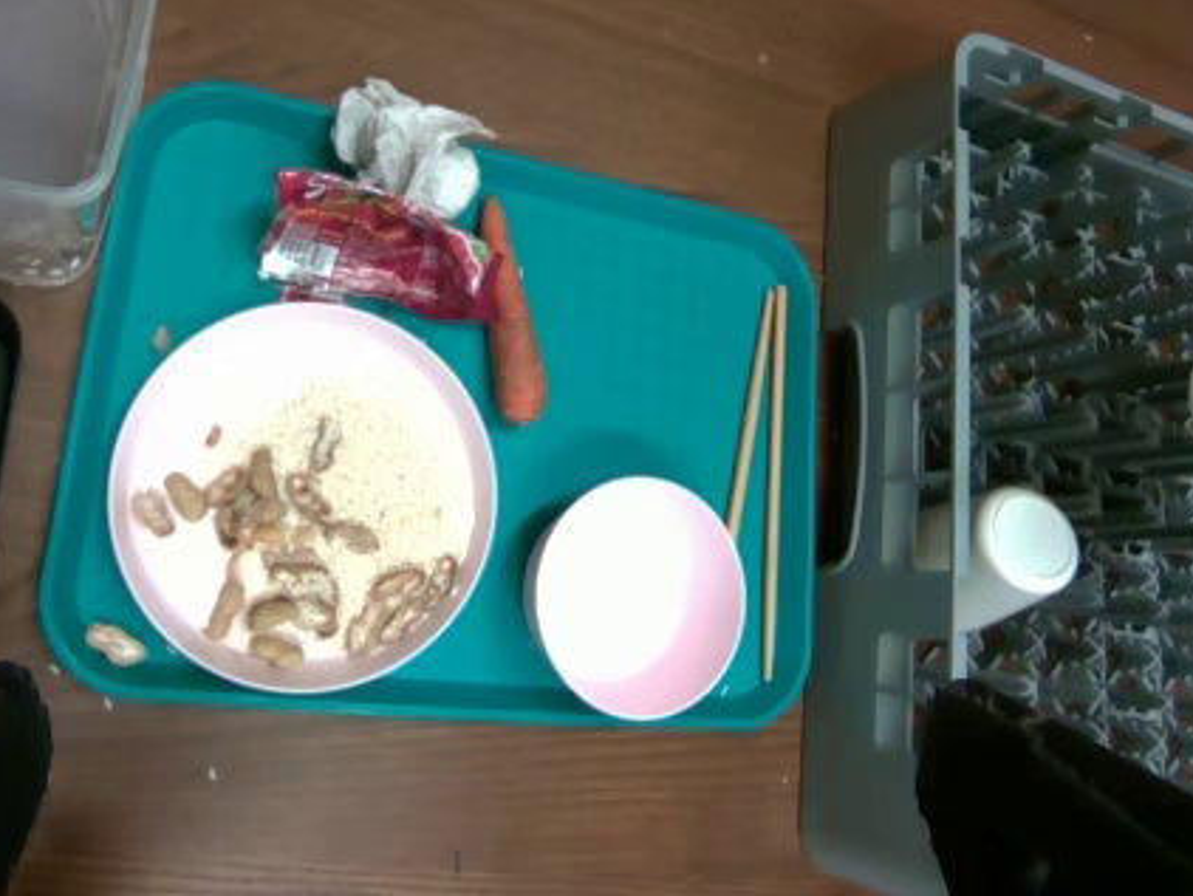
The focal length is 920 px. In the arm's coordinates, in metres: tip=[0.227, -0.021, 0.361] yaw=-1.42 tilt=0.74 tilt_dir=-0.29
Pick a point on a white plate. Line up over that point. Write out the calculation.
White plate: pixel (272, 349)
Where the gripper would land: (200, 604)
Offset right in the picture ≈ 0.026 m
Offset up in the picture ≈ 0.123 m
Picture right, in the arm's axes = (cos(yaw), sin(yaw)) = (cos(-1.42), sin(-1.42)) = (0.150, -0.989)
Picture up, in the arm's axes = (-sin(yaw), cos(yaw)) = (0.989, 0.150)
Move = offset right * picture right + offset up * picture up = 0.026 * (0.150, -0.989) + 0.123 * (0.989, 0.150) = (0.126, -0.007) m
New position = tip + move = (0.227, -0.021) + (0.126, -0.007) = (0.353, -0.028) m
Distance to move = sqrt(0.126^2 + (-0.007)^2) = 0.126 m
Lined up to begin with (within 0.02 m)? 0.126 >= 0.02, so no
